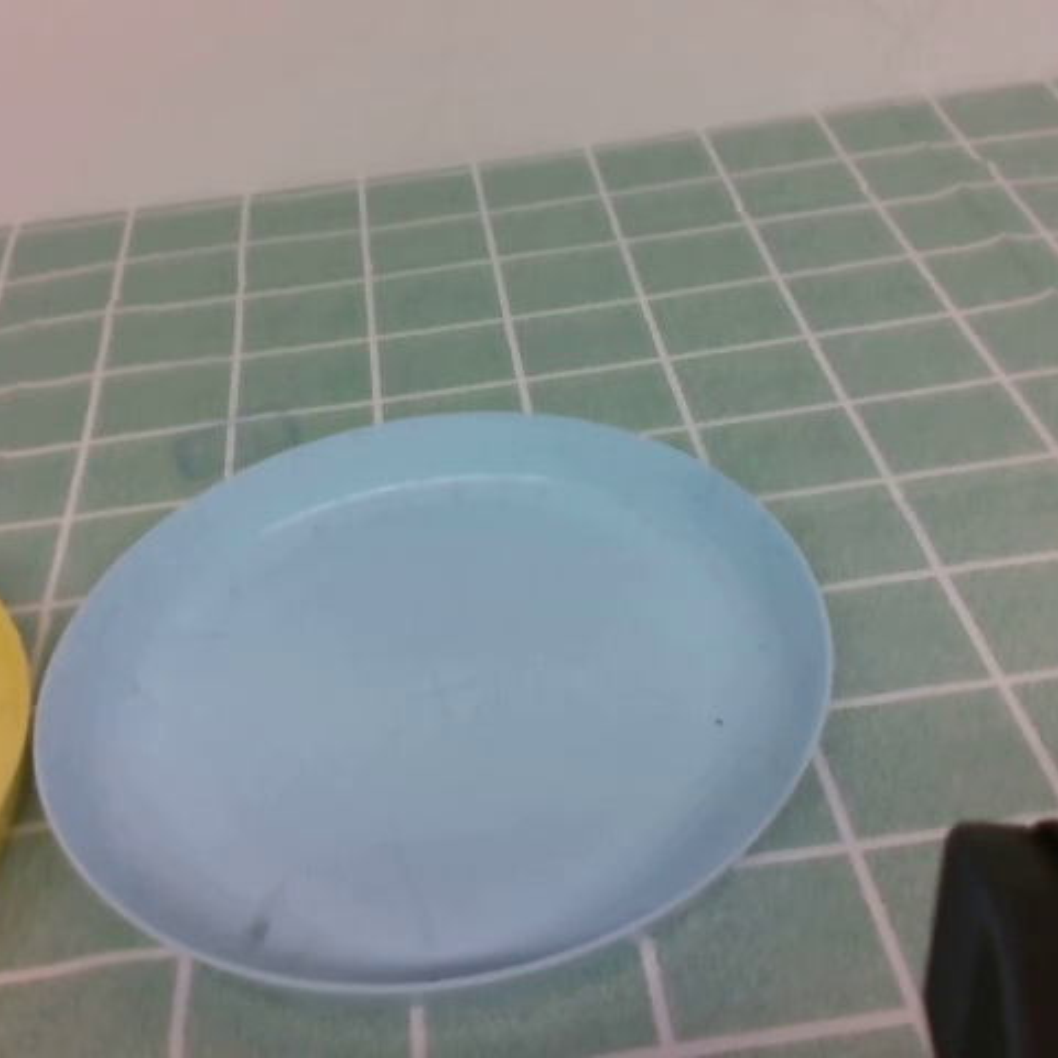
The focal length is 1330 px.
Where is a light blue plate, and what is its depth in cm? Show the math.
Position in the image: (446, 695)
Edges: (39, 787), (824, 621)
Apparent size = √((824 − 39)² + (787 − 621)²) = 802 px
Physical size ≈ 19.0 cm
Depth = focal length × physical size ÷ apparent size = 1330 × 19.0 ÷ 802 = 31.5 cm
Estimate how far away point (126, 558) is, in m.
0.36
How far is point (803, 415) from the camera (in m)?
0.41
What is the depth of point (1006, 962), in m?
0.09
